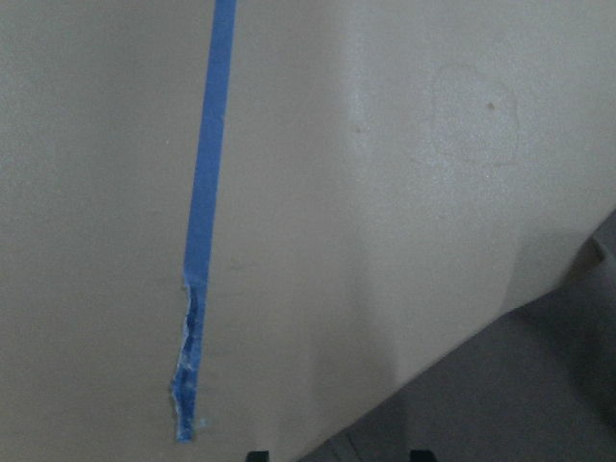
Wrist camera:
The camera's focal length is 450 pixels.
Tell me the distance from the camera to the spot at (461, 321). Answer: roughly 6.9 in
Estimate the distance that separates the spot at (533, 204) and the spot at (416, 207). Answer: roughly 2.0 in
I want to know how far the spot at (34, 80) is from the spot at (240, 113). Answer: roughly 3.6 in
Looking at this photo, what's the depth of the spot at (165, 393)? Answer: roughly 6.5 in
